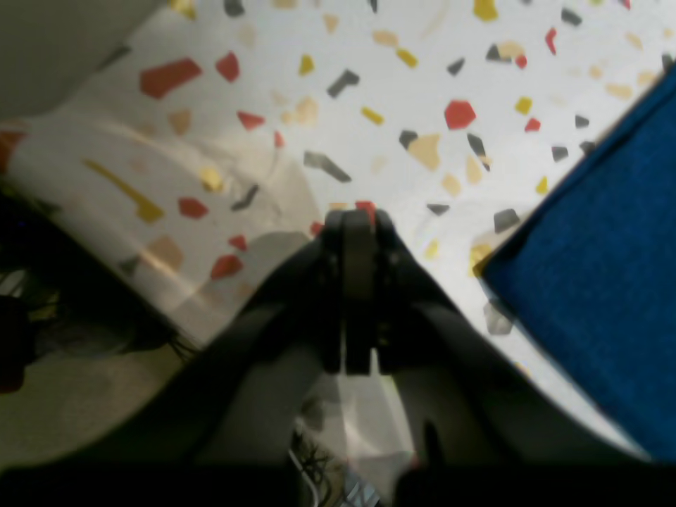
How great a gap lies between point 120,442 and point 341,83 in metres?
0.142

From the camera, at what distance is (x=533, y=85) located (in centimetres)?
16.5

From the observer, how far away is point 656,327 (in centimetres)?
15.5

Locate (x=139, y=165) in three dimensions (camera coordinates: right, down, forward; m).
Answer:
(-0.067, -0.030, 0.133)

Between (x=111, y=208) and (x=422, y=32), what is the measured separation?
13.9 centimetres

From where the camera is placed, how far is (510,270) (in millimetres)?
153

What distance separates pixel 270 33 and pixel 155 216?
0.082 m

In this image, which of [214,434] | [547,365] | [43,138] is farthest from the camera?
[547,365]

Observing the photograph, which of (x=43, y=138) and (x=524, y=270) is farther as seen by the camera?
(x=524, y=270)

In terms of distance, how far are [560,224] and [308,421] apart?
12.8 centimetres

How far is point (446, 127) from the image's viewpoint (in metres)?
0.159

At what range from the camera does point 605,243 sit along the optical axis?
157mm

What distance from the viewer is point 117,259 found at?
0.119m

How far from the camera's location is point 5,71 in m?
0.145

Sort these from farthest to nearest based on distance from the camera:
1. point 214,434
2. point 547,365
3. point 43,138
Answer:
1. point 547,365
2. point 43,138
3. point 214,434

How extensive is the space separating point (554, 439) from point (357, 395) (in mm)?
86

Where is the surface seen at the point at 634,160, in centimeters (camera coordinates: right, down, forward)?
(13.2, -4.1, 16.4)

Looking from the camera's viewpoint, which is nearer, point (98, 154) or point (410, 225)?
point (98, 154)

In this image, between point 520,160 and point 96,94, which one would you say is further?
point 520,160

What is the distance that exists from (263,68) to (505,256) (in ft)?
0.396

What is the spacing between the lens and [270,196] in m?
0.145

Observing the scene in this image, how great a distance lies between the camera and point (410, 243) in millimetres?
150

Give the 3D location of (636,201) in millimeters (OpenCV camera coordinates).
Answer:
(130, -23, 161)
